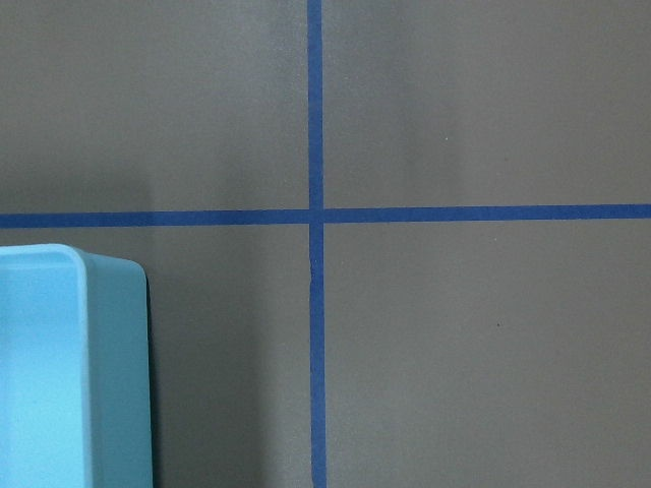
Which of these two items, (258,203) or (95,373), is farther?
(258,203)

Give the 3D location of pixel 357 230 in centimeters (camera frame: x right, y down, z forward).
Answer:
(2.3, -0.8, 33.2)

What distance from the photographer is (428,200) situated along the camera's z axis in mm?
332

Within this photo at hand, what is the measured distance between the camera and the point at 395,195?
0.332 metres

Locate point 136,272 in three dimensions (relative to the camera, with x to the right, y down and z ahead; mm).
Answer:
(-123, 20, 306)

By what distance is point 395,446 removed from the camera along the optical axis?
32.9 centimetres

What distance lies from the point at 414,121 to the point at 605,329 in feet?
0.656

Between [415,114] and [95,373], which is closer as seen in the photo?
[95,373]

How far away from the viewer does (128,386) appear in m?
0.280

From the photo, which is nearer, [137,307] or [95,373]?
[95,373]

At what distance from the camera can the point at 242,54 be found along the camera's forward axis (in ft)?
1.095

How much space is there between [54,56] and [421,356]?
337 mm

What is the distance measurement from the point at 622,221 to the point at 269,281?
253 mm

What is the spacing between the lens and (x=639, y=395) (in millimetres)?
330

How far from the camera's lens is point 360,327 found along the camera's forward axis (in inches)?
13.01

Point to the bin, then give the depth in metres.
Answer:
(71, 377), 0.325 metres

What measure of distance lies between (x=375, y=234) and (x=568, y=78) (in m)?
0.176

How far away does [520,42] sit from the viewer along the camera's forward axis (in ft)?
1.095
